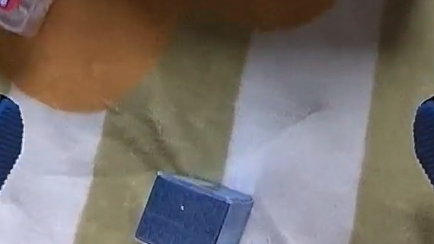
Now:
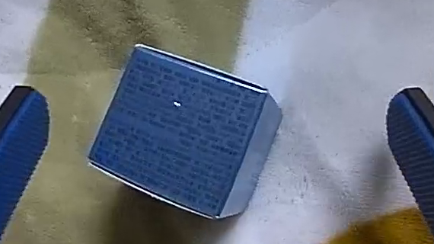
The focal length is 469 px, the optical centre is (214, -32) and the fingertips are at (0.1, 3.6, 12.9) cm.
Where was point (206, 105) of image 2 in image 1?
[198, 208]
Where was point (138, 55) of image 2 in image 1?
[160, 180]
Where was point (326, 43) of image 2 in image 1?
[282, 156]
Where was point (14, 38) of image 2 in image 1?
[82, 153]
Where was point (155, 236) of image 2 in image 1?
out of view
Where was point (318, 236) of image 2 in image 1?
out of view
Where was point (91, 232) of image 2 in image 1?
out of view
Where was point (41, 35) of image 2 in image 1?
[100, 151]
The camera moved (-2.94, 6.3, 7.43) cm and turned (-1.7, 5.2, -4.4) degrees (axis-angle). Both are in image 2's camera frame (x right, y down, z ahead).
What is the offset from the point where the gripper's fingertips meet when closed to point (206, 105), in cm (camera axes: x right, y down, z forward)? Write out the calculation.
Match in image 1: (198, 208)
Lens distortion: too large to triangulate
Depth ≈ 10.9 cm
Right of the camera = (x - centre x) × depth / focal length = (206 - 214) × 10.9 / 469 = -0.2 cm
Down from the camera = (y - centre y) × depth / focal length = (105 - (-32)) × 10.9 / 469 = 3.2 cm
From the fingertips = (right, down, depth) - fingertips = (-0.2, 3.2, 10.9) - (0.1, 3.6, 12.9) = (-0.3, -0.4, -2.0) cm
Would closing now pinch that exact spot? yes
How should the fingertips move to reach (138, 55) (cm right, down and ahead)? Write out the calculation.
Match in image 1: (160, 180)
Lens distortion: too large to triangulate
Depth ≈ 11.8 cm
Right of the camera = (x - centre x) × depth / focal length = (138 - 214) × 11.8 / 469 = -1.9 cm
Down from the camera = (y - centre y) × depth / focal length = (55 - (-32)) × 11.8 / 469 = 2.2 cm
From the fingertips = (right, down, depth) - fingertips = (-1.9, 2.2, 11.8) - (0.1, 3.6, 12.9) = (-2.0, -1.4, -1.1) cm
Would closing now pinch that exact spot? maybe
